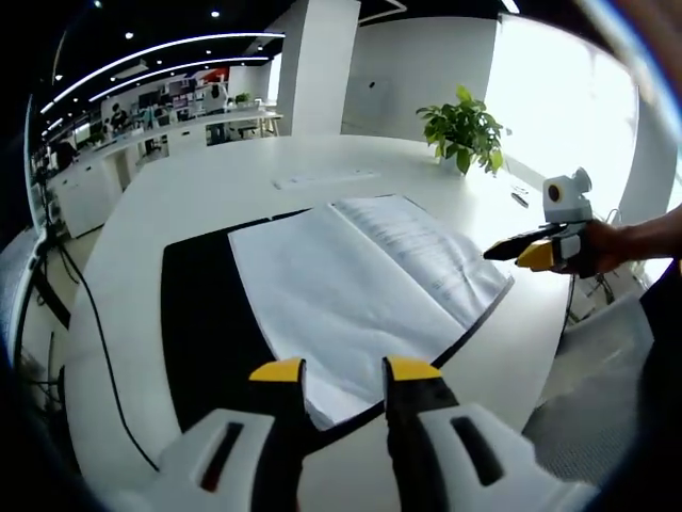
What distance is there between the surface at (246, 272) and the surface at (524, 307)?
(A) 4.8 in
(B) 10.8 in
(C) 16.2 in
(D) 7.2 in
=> C
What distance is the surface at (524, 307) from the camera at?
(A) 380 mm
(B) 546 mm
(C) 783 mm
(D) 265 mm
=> D
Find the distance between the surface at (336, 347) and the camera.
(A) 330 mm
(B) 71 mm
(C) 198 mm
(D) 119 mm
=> C
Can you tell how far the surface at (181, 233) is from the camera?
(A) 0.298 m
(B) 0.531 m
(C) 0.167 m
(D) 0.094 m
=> A
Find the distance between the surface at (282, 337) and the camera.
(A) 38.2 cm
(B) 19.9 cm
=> B
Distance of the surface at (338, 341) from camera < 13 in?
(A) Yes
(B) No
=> A
